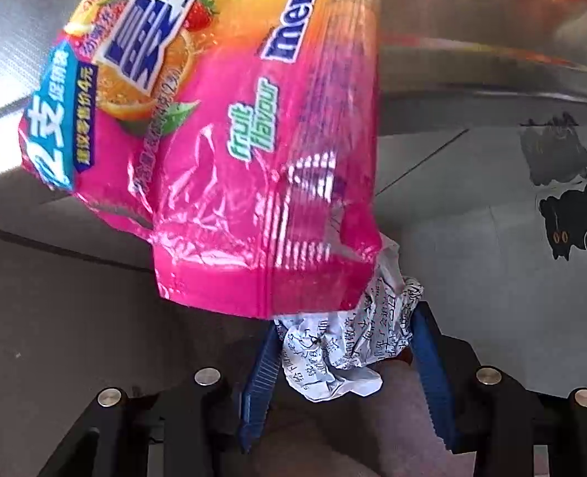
### Camera distance of the point at 320,112 in inches? Number only.
2.6

### Camera distance of the point at 305,328 in inches? Number only.
3.8

### Camera distance of the point at 286,26 in inches? Number only.
2.7

### Camera distance of the point at 210,160 in inches? Number only.
2.6

